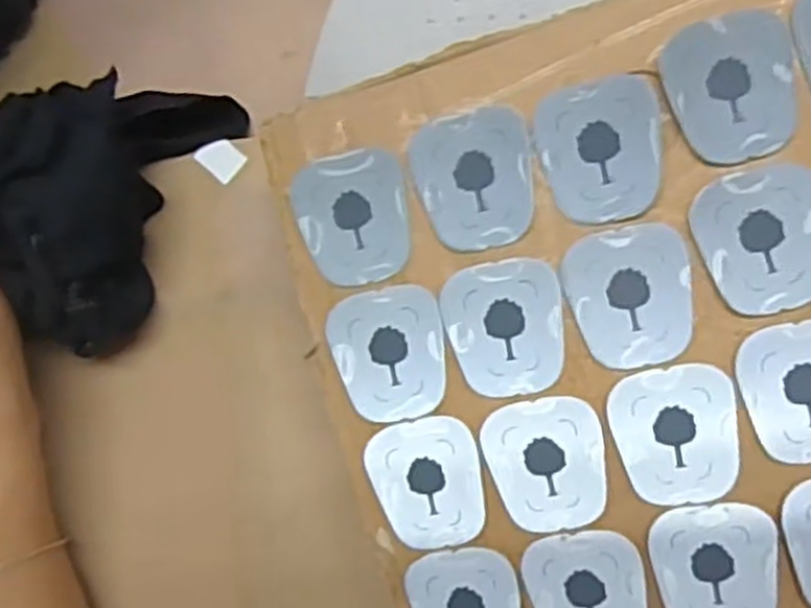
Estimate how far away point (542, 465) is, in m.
0.238
